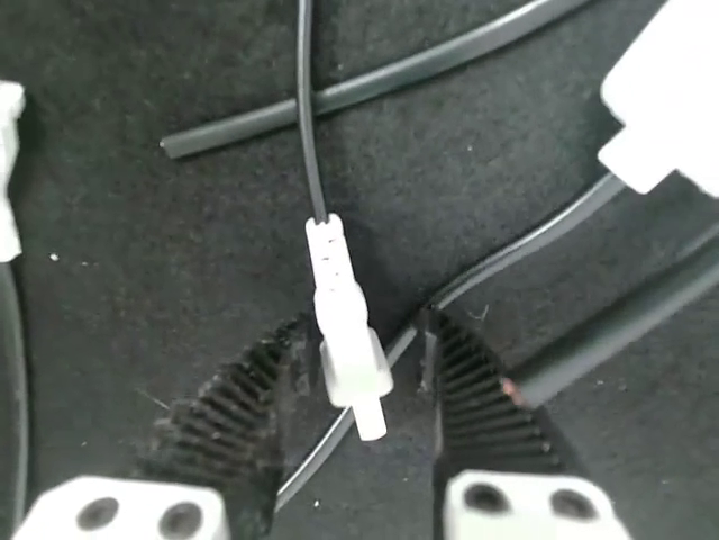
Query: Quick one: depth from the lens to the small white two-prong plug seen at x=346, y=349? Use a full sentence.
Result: The range from the camera to the small white two-prong plug seen at x=346, y=349 is 10.8 centimetres.
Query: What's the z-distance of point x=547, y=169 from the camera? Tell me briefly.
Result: Along the camera's viewing axis, point x=547, y=169 is 10.7 centimetres out.
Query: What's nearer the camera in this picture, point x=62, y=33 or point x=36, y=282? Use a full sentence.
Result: Of point x=62, y=33 and point x=36, y=282, the lower depth value goes to point x=62, y=33.
